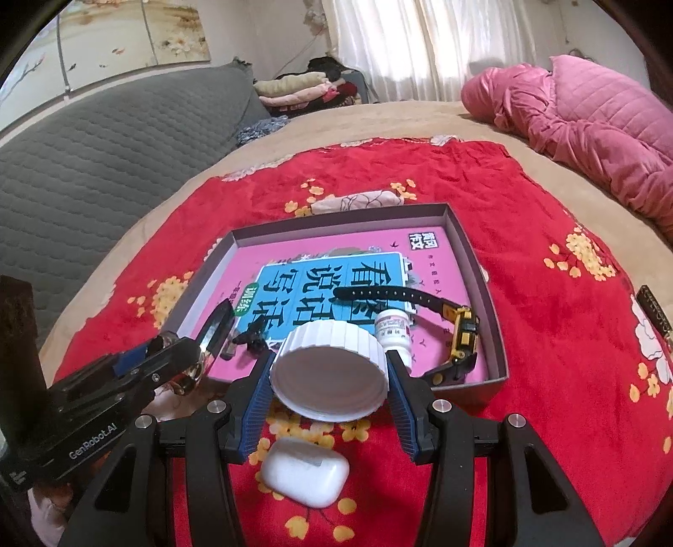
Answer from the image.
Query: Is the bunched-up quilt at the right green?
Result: No, the bunched-up quilt at the right is pink.
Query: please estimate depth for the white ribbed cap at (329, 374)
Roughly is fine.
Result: about 10 cm
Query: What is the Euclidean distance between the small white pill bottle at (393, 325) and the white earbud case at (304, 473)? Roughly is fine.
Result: about 12 cm
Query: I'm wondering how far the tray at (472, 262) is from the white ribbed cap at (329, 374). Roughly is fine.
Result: about 18 cm
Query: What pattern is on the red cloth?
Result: yellow and white flowers
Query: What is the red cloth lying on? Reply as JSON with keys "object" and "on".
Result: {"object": "red cloth", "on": "bed"}
